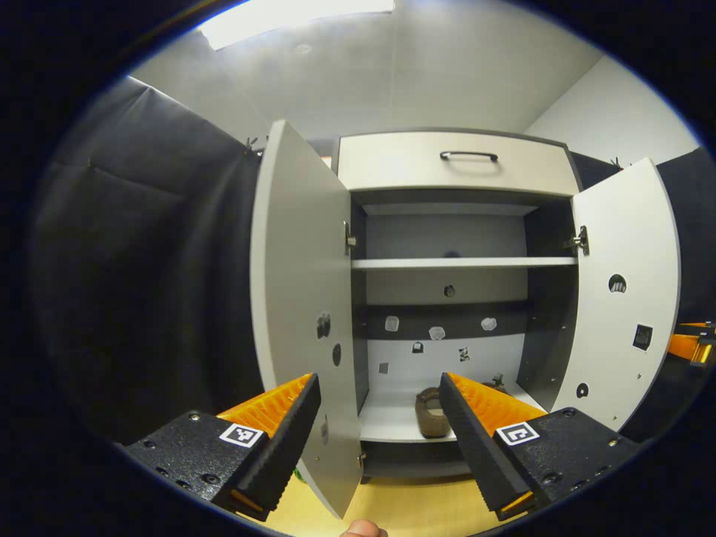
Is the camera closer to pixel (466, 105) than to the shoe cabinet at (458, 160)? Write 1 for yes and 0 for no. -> 0
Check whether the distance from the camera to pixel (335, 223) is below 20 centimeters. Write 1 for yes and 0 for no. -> 0
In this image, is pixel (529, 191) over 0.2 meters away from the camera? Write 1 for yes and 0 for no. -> 1
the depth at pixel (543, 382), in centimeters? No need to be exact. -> Estimated at 41 centimeters.
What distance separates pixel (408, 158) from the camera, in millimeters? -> I'd estimate 401 millimeters.
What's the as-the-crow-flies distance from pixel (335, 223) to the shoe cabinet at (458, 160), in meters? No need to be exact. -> Looks like 0.27 meters.
